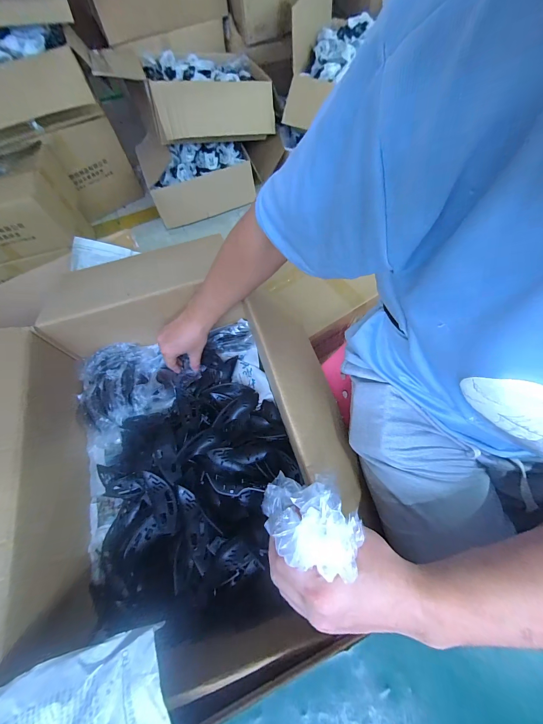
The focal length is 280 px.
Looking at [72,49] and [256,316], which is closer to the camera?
[256,316]

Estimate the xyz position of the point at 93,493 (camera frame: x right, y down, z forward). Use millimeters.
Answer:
(-311, 229, 496)

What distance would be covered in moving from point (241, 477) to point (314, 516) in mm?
216

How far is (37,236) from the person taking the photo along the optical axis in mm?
1073

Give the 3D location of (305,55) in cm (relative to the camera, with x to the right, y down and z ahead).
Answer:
(14.6, -130.7, 121.4)

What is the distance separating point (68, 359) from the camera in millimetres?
544

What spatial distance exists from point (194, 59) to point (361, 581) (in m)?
1.75

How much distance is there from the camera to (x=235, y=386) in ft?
1.79

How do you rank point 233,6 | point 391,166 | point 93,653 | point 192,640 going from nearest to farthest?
1. point 391,166
2. point 93,653
3. point 192,640
4. point 233,6

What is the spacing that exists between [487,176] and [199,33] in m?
1.71

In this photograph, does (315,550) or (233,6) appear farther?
(233,6)

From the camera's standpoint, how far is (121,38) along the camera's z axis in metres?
1.12

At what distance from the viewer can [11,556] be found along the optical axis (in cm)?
33.1

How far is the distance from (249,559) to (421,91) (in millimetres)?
501

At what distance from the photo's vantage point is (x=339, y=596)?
22.9 cm

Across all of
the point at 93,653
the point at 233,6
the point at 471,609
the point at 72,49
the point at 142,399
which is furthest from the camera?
the point at 233,6

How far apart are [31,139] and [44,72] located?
8.86 inches

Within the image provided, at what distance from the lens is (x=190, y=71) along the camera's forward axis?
1.11 metres

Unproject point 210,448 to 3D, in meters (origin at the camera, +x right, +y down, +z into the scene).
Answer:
(-0.102, 0.145, 0.478)

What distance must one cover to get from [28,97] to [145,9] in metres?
0.56

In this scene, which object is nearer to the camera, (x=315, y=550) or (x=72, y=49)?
(x=315, y=550)

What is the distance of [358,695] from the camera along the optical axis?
247 mm

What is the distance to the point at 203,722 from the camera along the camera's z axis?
0.25 meters
